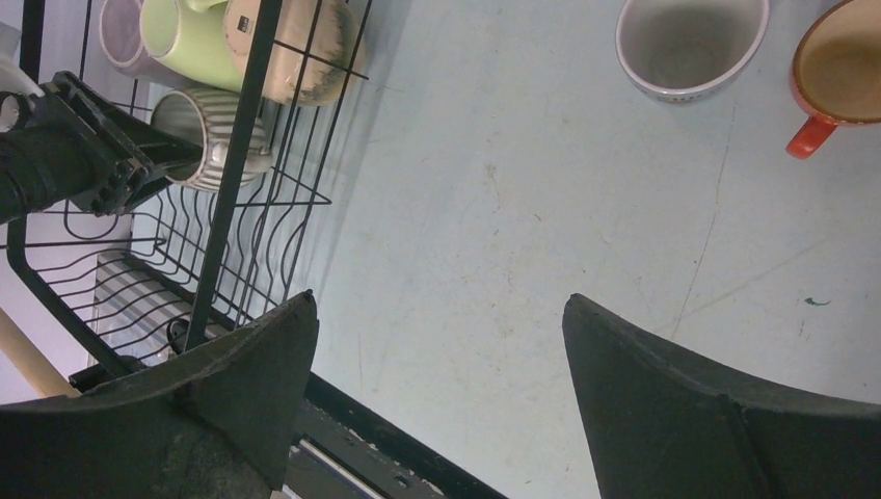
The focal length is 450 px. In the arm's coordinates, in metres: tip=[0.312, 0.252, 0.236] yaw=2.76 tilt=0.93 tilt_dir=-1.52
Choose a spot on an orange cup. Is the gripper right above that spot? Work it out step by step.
Orange cup: pixel (836, 62)
Spot straight below the gripper: (582, 252)
Offset right in the image ≈ 0.144 m
Offset up in the image ≈ 0.117 m
Image right, in the arm's axes = (cos(yaw), sin(yaw)) = (cos(2.76), sin(2.76)) = (-0.928, 0.372)
Image up, in the arm's axes = (-sin(yaw), cos(yaw)) = (-0.372, -0.928)
Move = offset right * image right + offset up * image up = 0.144 * (-0.928, 0.372) + 0.117 * (-0.372, -0.928) = (-0.177, -0.055) m
Target = tip + move = (0.312, 0.252) + (-0.177, -0.055) = (0.135, 0.197) m
Distance to move = sqrt((-0.177)^2 + (-0.055)^2) = 0.185 m
Lined up (within 0.02 m)? 0.185 >= 0.02, so no
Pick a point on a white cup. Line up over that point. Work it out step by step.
White cup: pixel (687, 41)
Spot straight below the gripper: (582, 252)
Offset right in the image ≈ 0.067 m
Offset up in the image ≈ 0.140 m
Image right, in the arm's axes = (cos(yaw), sin(yaw)) = (cos(2.76), sin(2.76)) = (-0.928, 0.372)
Image up, in the arm's axes = (-sin(yaw), cos(yaw)) = (-0.372, -0.928)
Move = offset right * image right + offset up * image up = 0.067 * (-0.928, 0.372) + 0.140 * (-0.372, -0.928) = (-0.114, -0.105) m
Target = tip + move = (0.312, 0.252) + (-0.114, -0.105) = (0.198, 0.147) m
Distance to move = sqrt((-0.114)^2 + (-0.105)^2) = 0.155 m
Lined up before the move (within 0.02 m)? 0.155 >= 0.02, so no
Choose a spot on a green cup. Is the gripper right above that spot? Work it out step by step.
Green cup: pixel (182, 23)
Spot straight below the gripper: (582, 252)
Offset right in the image ≈ -0.287 m
Offset up in the image ≈ 0.181 m
Image right, in the arm's axes = (cos(yaw), sin(yaw)) = (cos(2.76), sin(2.76)) = (-0.928, 0.372)
Image up, in the arm's axes = (-sin(yaw), cos(yaw)) = (-0.372, -0.928)
Move = offset right * image right + offset up * image up = -0.287 * (-0.928, 0.372) + 0.181 * (-0.372, -0.928) = (0.199, -0.275) m
Target = tip + move = (0.312, 0.252) + (0.199, -0.275) = (0.511, -0.023) m
Distance to move = sqrt(0.199^2 + (-0.275)^2) = 0.339 m
Lined up (within 0.02 m)? 0.339 >= 0.02, so no
